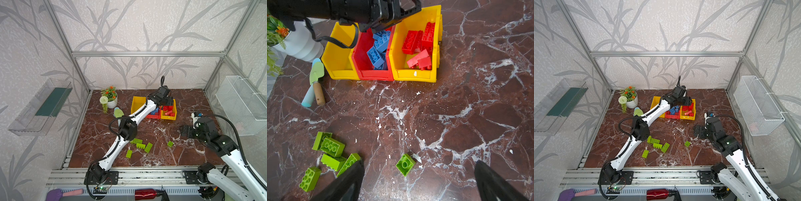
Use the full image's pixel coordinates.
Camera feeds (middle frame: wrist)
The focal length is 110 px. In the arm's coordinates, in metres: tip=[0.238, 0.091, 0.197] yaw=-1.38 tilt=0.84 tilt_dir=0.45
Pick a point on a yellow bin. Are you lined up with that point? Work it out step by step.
Yellow bin: pixel (413, 74)
Going straight down, the gripper lands at: (438, 151)
Offset right in the image ≈ -0.048 m
Offset up in the image ≈ 0.176 m
Image right, in the arm's axes = (cos(yaw), sin(yaw)) = (cos(-1.38), sin(-1.38)) = (0.190, -0.982)
Image up, in the arm's axes = (-sin(yaw), cos(yaw)) = (0.982, 0.190)
Move = offset right · image right + offset up · image up = -0.048 · (0.190, -0.982) + 0.176 · (0.982, 0.190) = (0.164, 0.081) m
Goal = tip + move = (0.238, 0.091) + (0.164, 0.081) = (0.402, 0.172) m
Distance to move = √(0.164² + 0.081²) = 0.183 m
Lined up (within 0.02 m)? 0.183 ≥ 0.02, so no
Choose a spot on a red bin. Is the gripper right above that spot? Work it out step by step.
Red bin: pixel (375, 75)
Going straight down, the gripper lands at: (438, 151)
Offset right in the image ≈ -0.171 m
Offset up in the image ≈ 0.195 m
Image right, in the arm's axes = (cos(yaw), sin(yaw)) = (cos(-1.38), sin(-1.38)) = (0.190, -0.982)
Image up, in the arm's axes = (-sin(yaw), cos(yaw)) = (0.982, 0.190)
Move = offset right · image right + offset up · image up = -0.171 · (0.190, -0.982) + 0.195 · (0.982, 0.190) = (0.159, 0.205) m
Goal = tip + move = (0.238, 0.091) + (0.159, 0.205) = (0.397, 0.296) m
Distance to move = √(0.159² + 0.205²) = 0.259 m
Lined up (within 0.02 m)? 0.259 ≥ 0.02, so no
